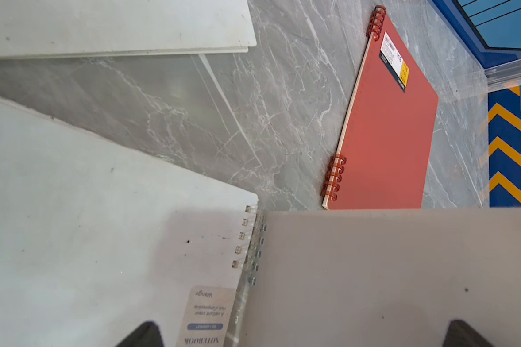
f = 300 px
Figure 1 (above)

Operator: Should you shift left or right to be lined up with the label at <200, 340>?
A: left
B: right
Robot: A
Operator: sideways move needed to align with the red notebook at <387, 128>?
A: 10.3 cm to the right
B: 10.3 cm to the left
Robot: A
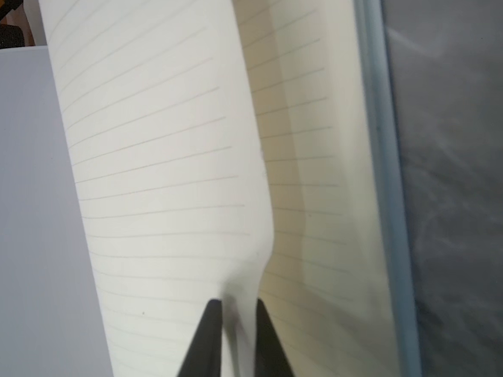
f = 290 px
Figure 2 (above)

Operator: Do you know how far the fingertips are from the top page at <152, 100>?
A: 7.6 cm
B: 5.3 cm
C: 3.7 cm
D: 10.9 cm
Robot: A
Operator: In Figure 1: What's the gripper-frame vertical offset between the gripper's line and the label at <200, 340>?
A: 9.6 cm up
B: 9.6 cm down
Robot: B
